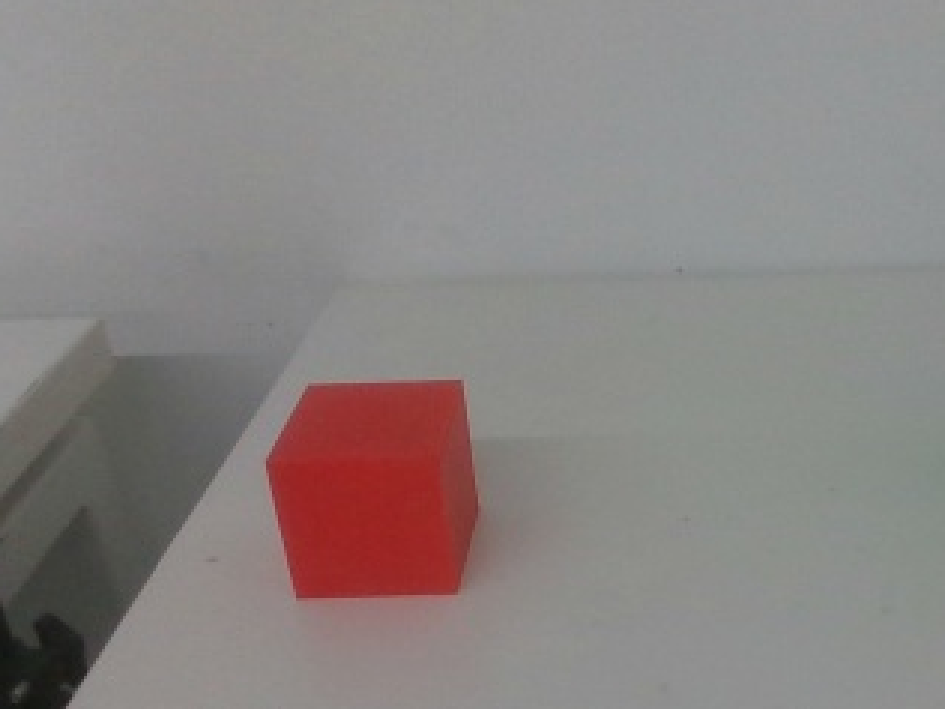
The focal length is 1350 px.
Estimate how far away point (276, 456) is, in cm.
41.4
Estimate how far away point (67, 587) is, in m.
0.65
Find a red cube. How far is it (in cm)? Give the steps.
Position in the image: (372, 459)
Edges: (369, 385), (376, 595)
Size in the image = √((376 - 369)² + (595 - 385)²) = 210 px
Physical size ≈ 6.8 cm
Distance from the camera = focal length · physical size / size in the image = 1350 · 6.8 / 210 = 43.7 cm
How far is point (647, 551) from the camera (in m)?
0.45
